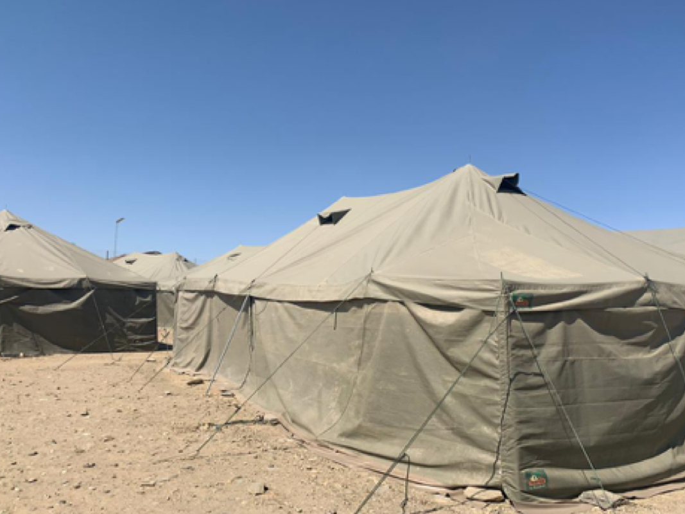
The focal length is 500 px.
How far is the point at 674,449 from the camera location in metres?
5.49

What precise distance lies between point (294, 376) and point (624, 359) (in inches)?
178

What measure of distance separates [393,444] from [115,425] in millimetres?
4197

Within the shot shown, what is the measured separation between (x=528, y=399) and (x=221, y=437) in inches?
161

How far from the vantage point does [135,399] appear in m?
9.00

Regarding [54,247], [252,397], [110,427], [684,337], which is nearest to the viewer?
[684,337]

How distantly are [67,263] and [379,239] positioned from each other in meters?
12.0

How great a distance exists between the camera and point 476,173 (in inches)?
335

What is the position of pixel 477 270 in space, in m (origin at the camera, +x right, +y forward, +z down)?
(1.51, 5.58, 0.15)

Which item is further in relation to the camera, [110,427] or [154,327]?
[154,327]

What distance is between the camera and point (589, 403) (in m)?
5.08

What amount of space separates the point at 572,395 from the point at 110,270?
15587mm

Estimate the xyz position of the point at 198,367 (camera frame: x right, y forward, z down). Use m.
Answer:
(-3.37, 11.90, 2.57)

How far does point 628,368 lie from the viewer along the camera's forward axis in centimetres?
529

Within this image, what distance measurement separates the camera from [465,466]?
515 cm

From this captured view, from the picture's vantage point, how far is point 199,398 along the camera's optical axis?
934cm

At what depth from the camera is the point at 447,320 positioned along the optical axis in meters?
5.47

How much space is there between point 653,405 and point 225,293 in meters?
7.71

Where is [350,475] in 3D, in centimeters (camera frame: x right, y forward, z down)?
(9, 557, 241)

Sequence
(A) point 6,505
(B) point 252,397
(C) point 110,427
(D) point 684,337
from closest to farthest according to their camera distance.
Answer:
(A) point 6,505 → (D) point 684,337 → (C) point 110,427 → (B) point 252,397

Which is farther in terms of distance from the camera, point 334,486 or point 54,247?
point 54,247

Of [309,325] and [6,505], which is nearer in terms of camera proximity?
[6,505]

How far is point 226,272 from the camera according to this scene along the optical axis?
1122 centimetres
